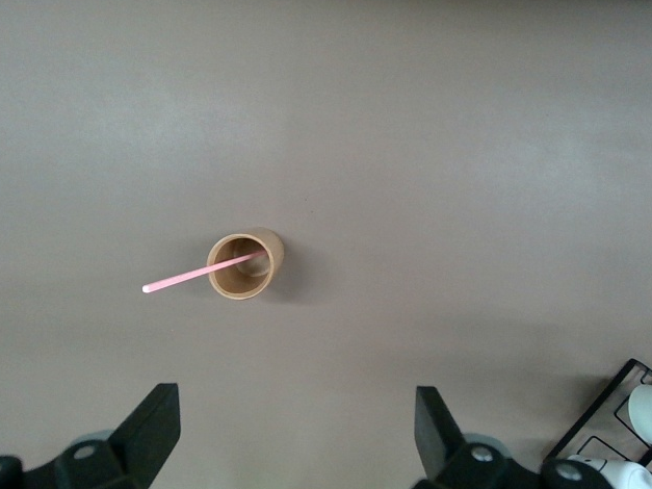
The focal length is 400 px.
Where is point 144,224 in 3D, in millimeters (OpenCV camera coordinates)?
(-274, -31, 606)

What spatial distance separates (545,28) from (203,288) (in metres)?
0.628

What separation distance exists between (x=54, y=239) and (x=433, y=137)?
23.22 inches

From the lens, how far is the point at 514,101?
0.582 metres

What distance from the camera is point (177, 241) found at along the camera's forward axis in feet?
1.998

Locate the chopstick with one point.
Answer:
[207,269]

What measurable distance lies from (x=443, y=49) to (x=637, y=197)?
367mm

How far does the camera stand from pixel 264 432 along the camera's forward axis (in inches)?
25.43

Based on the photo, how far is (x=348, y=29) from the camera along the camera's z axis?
0.571 metres

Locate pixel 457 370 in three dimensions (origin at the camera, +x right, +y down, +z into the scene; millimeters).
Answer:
(207, 200, 631)

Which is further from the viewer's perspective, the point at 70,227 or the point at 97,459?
the point at 70,227

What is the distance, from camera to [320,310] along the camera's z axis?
2.037 ft

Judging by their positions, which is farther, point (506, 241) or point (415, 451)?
point (415, 451)

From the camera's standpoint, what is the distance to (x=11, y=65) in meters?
0.580

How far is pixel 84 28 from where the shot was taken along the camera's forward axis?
1.880 feet

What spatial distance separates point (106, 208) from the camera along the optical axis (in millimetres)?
604

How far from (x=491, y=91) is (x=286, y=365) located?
51.4 cm

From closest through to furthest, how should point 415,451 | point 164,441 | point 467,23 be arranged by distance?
point 164,441, point 467,23, point 415,451
